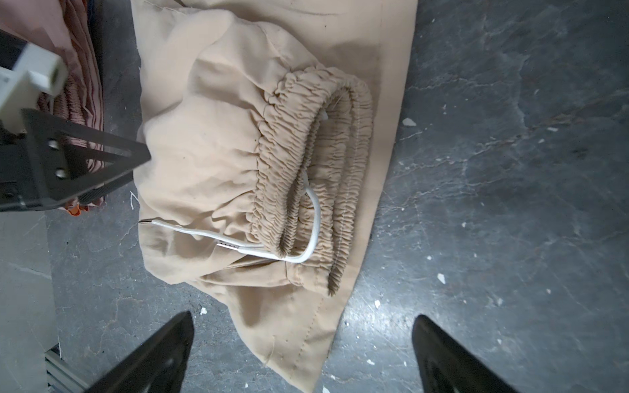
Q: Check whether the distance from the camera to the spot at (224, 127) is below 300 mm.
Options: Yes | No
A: Yes
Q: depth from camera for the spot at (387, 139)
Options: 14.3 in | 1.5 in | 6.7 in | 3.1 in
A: 6.7 in
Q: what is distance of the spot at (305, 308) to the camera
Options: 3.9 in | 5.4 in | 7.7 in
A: 7.7 in
